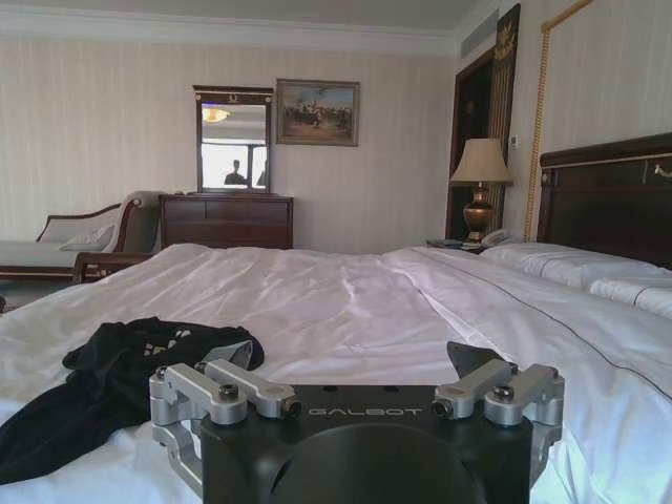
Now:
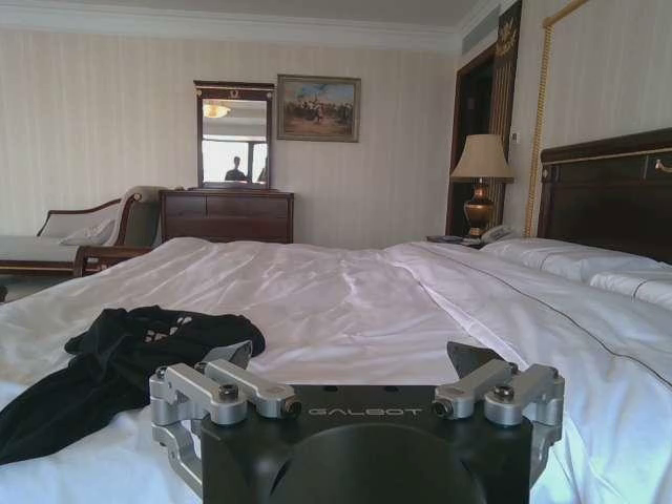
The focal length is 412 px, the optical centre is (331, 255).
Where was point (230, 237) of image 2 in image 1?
[229, 243]
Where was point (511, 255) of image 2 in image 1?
[511, 261]
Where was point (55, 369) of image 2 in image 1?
[52, 384]
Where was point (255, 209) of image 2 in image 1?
[255, 213]
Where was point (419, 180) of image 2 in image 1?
[418, 183]
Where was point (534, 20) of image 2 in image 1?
[533, 24]
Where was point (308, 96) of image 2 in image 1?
[307, 100]
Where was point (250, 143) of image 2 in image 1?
[249, 146]
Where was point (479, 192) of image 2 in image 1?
[478, 196]
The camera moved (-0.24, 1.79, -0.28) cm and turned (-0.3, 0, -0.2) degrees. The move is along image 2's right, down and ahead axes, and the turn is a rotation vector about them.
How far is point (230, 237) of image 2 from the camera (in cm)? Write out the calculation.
Match in image 1: (229, 243)
Lens distortion: small
With the camera's turn undone = (229, 243) rotated by (0.3, 0, 0.2) degrees = (229, 240)
Disparity in y = 240 - 237 = 3 px, too small to triangulate
Estimated depth: about 351.2 cm
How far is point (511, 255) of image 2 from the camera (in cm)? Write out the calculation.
Match in image 1: (511, 261)
Lens distortion: small
With the camera's turn undone = (511, 261) rotated by (0.3, 0, 0.2) degrees = (511, 259)
Disparity in y = 259 - 255 = 4 px, too small to triangulate
Estimated depth: about 196.3 cm
